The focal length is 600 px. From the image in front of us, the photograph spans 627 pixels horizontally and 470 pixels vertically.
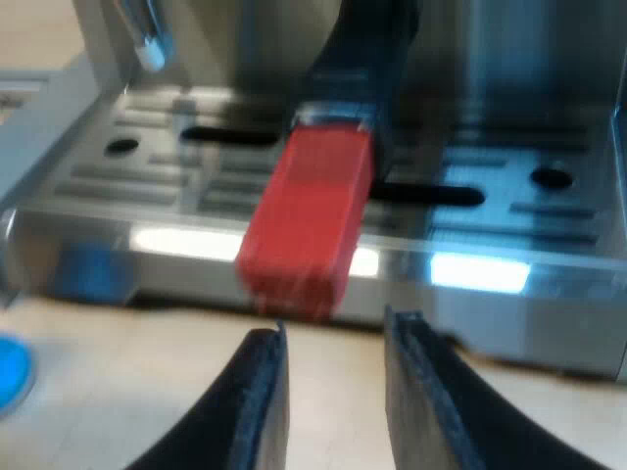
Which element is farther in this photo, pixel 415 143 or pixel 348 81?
pixel 415 143

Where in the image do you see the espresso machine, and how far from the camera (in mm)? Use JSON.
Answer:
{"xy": [549, 245], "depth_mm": 246}

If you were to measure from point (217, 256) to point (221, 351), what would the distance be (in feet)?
0.170

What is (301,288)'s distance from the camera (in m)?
0.123

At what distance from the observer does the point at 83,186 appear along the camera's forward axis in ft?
1.021

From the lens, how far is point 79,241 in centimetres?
28.8

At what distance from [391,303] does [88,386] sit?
14.9cm

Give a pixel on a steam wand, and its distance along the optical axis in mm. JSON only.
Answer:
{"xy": [147, 39], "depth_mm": 339}

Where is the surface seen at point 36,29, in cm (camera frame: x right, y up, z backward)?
(-31.7, 24.0, -66.9)

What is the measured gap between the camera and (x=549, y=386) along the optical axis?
0.258 meters

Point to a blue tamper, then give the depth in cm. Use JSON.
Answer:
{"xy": [10, 367], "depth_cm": 28.1}

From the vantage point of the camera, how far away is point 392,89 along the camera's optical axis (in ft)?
0.552

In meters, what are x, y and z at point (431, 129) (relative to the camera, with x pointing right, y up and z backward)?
(0.058, 0.061, -0.316)

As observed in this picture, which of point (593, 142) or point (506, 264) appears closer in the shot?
point (506, 264)

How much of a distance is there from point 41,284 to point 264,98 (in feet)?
0.528

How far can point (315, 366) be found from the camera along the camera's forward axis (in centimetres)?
27.9

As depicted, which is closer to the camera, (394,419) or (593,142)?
(394,419)

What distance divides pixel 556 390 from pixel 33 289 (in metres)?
0.262

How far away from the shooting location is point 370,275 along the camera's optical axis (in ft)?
0.842

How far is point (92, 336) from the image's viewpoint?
1.015ft
